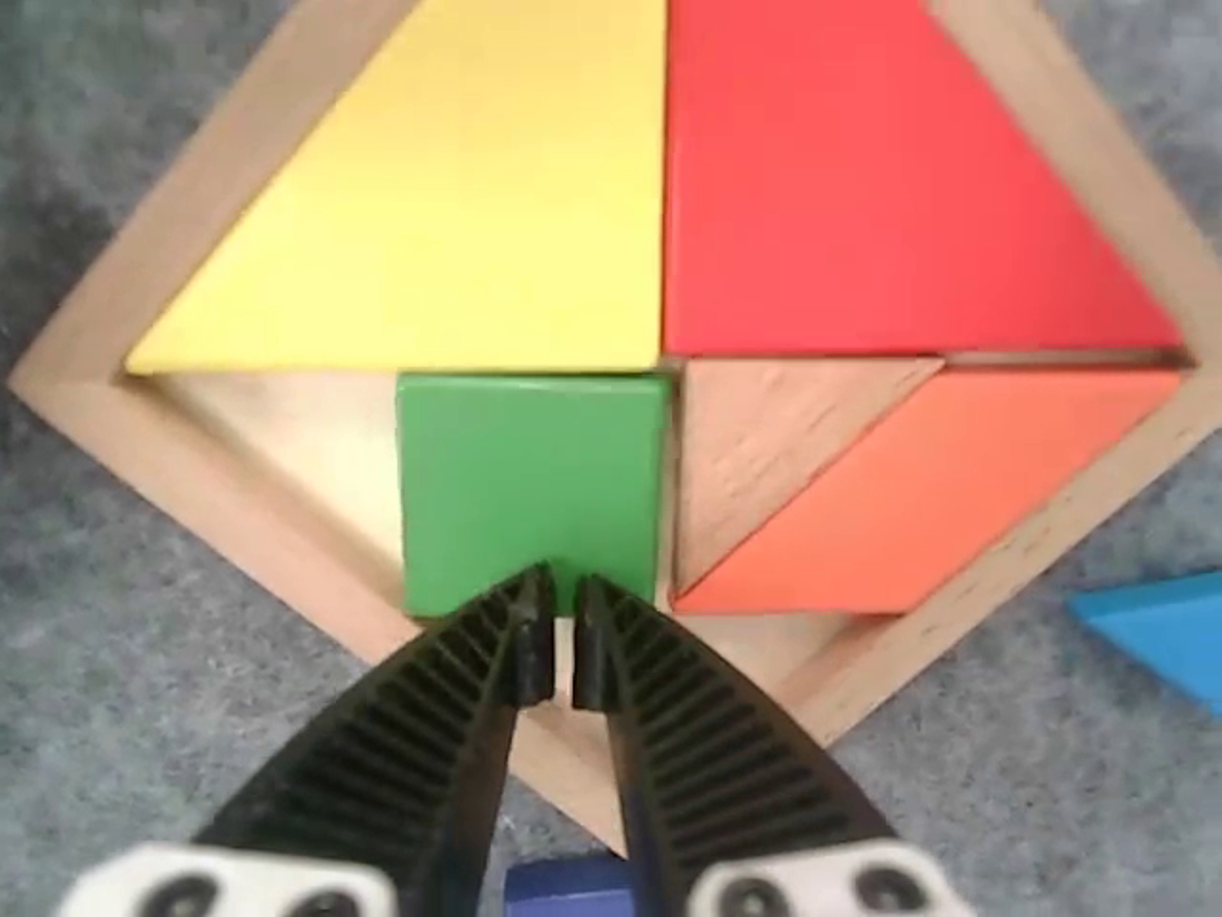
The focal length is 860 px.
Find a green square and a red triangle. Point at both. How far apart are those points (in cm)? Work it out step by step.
Green square: pixel (537, 488), depth ≈ 11.9 cm
Red triangle: pixel (860, 172), depth ≈ 10.7 cm
Gap across the image ≈ 5.7 cm
Depth gap = 11.9 − 10.7 = 1.2 cm
Total distance = √(gap across the image² + depth gap²) = √(5.7² + 1.2²) = 5.8 cm
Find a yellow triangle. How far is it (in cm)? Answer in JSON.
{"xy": [461, 213], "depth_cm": 10.8}
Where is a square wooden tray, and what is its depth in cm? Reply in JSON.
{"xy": [193, 501], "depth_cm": 12.1}
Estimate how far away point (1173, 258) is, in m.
0.11
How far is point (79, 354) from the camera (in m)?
0.11
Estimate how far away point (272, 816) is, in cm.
8.0
